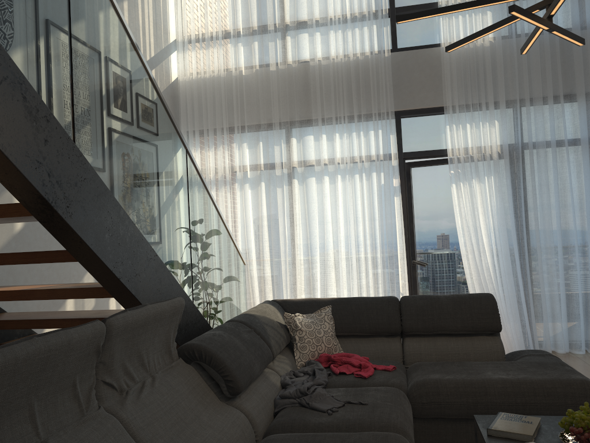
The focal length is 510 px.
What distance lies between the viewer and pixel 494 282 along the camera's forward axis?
15.8ft

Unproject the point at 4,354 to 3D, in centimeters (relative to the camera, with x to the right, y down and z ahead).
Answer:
(-70, 32, 123)

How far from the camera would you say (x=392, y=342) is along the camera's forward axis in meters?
3.47

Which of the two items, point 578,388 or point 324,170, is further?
point 324,170

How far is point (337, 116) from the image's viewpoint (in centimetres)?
527

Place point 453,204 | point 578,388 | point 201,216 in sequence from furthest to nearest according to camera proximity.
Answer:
point 453,204, point 201,216, point 578,388

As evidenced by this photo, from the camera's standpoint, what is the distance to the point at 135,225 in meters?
2.20

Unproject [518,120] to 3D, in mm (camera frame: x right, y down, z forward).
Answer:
(2139, -969, 4896)

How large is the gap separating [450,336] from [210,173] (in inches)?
124

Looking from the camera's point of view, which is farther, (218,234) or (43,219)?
(218,234)

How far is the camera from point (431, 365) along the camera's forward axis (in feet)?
10.2

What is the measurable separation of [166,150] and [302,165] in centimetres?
278

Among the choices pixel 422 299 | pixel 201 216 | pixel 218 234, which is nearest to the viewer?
pixel 201 216

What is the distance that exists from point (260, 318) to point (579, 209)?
3.49 m

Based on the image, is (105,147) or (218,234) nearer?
(105,147)

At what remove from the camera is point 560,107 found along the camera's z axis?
4864mm

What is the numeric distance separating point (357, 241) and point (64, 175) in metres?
3.85

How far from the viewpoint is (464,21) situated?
5.03 metres

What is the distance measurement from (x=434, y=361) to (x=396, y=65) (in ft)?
10.8

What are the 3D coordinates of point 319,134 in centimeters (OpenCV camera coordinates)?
(25, -90, 529)

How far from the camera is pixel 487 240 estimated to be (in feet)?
16.0

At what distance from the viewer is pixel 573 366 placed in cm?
438

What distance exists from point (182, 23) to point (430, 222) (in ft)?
11.4
